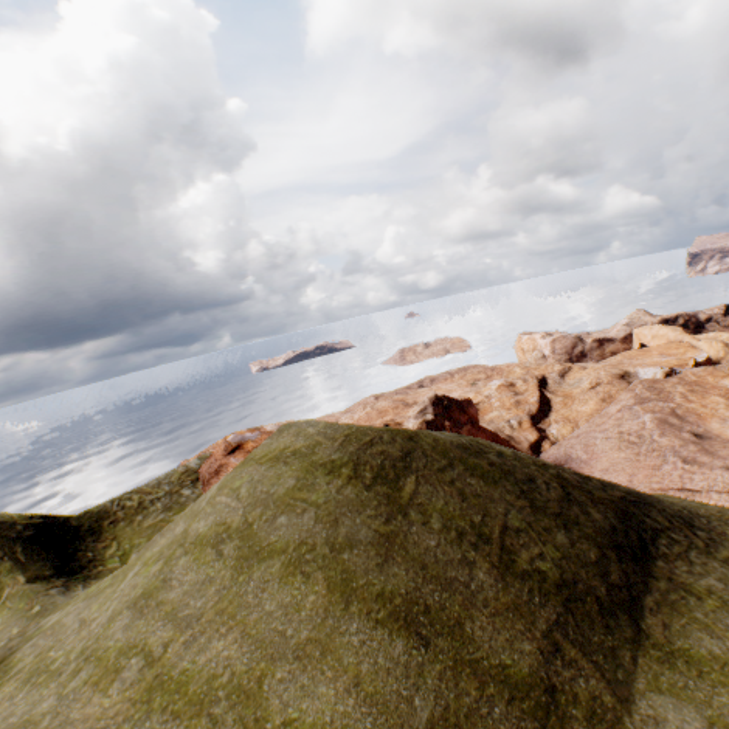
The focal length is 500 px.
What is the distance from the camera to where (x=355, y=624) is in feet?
37.3

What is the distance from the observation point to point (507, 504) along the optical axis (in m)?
15.0

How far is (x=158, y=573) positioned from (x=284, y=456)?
4.59 meters

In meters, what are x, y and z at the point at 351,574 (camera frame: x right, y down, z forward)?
(-0.24, 4.97, 12.39)

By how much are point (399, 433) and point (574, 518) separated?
20.0 feet

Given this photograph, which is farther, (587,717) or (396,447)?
(396,447)

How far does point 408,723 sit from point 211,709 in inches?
151

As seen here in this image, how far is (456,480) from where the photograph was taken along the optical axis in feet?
51.0

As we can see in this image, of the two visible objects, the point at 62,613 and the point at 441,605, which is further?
the point at 62,613

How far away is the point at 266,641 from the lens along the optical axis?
1148 cm

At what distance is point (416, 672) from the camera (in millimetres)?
10360

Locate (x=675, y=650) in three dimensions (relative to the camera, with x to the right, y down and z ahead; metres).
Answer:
(7.08, 6.47, 11.39)

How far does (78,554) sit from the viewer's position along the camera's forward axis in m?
28.7

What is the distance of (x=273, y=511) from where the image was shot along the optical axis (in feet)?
48.2

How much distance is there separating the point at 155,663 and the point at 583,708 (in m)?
9.08

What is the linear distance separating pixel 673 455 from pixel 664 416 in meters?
6.69

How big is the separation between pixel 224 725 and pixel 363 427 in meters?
9.77

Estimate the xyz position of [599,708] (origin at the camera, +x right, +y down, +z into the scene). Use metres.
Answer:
(4.60, 6.63, 9.97)

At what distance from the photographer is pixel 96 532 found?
31276 millimetres

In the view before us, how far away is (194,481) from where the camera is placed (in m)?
36.3

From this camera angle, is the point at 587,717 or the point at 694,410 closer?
the point at 587,717

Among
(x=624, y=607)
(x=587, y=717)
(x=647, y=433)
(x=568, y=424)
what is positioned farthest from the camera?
(x=568, y=424)

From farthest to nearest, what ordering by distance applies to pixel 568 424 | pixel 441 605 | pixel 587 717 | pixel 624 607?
pixel 568 424 > pixel 624 607 > pixel 441 605 > pixel 587 717
